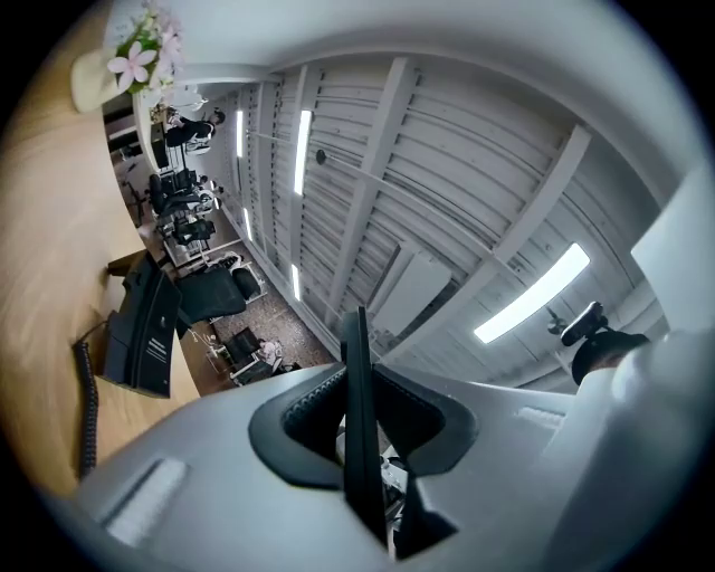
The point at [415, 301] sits 203.1 centimetres from the camera.
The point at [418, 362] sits 285.8 centimetres from the camera.
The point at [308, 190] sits 293.9 centimetres from the camera.
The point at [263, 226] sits 425.4 centimetres from the camera.
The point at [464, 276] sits 179.7 centimetres from the camera.
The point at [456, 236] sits 167.0 centimetres from the camera.
